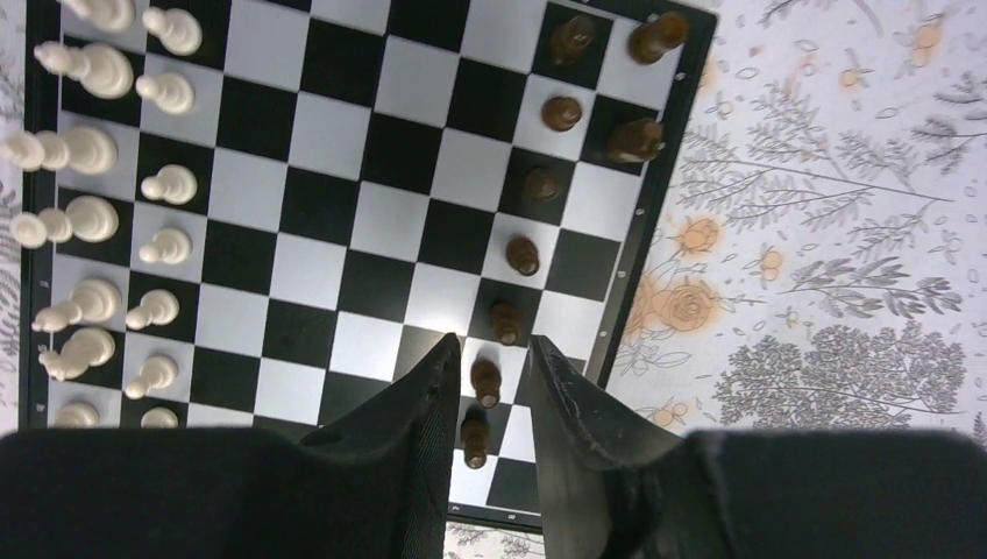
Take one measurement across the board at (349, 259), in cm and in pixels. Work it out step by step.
Physical size ≈ 28.2 cm
Endpoints: (30, 254), (641, 265)
Apparent size = √((641 - 30)² + (265 - 254)²) = 611 px
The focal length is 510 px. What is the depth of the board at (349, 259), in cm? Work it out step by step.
Depth = focal length · physical size / apparent size = 510 · 28.2 / 611 = 23.5 cm
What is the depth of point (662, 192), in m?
0.24
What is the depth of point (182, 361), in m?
0.24
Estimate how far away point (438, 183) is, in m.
0.23
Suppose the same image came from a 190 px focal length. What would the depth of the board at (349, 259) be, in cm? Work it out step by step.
Depth = focal length · physical size / apparent size = 190 · 28.2 / 611 = 8.8 cm
